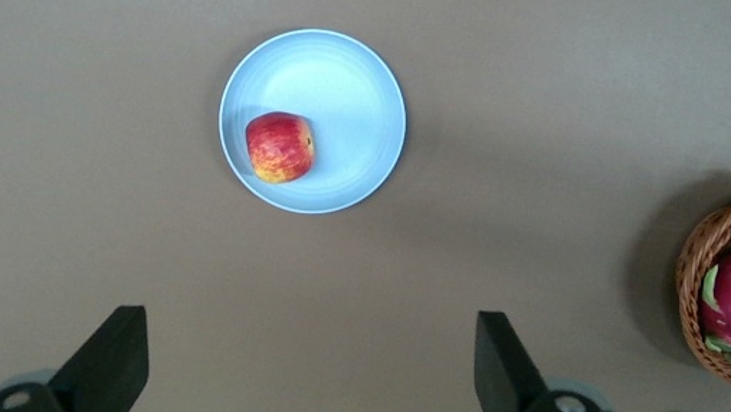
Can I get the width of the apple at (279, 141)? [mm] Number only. 65
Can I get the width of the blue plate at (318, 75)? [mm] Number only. 199
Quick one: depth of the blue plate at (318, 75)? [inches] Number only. 23.9
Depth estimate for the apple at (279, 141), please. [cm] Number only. 55.4
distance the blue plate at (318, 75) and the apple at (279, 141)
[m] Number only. 0.095
